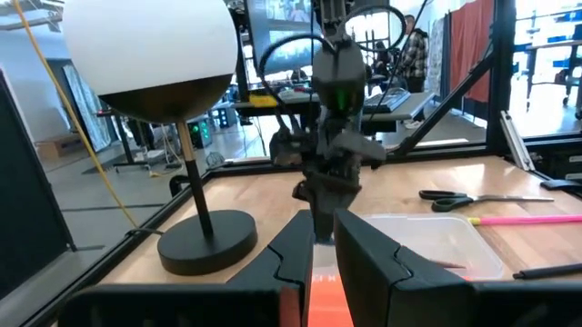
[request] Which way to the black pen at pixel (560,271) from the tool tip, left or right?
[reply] right
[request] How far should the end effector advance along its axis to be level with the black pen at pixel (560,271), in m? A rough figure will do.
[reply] 0.17 meters
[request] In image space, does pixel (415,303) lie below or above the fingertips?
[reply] below
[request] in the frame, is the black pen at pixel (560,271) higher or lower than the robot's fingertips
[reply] lower
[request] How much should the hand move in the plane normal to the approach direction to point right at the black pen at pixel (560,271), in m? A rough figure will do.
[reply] 0.29 meters right, 0.17 meters down
